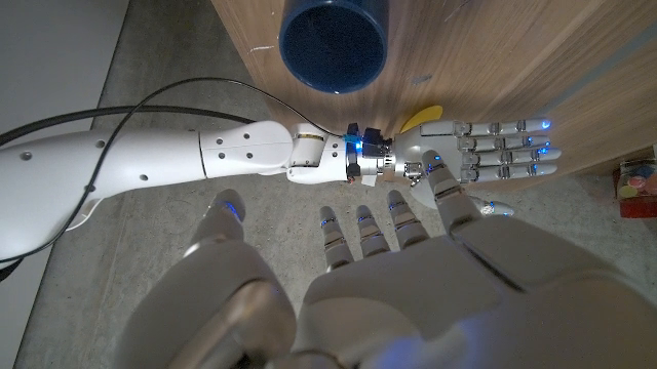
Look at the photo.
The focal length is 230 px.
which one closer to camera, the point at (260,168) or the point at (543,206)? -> point at (260,168)
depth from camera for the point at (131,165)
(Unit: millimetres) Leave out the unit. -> 274
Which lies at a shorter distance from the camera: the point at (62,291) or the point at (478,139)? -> point at (478,139)
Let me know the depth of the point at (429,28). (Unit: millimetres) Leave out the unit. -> 256
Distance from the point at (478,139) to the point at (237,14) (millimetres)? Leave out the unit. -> 352
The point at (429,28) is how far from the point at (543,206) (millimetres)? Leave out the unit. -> 1096
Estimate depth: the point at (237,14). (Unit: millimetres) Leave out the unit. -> 269
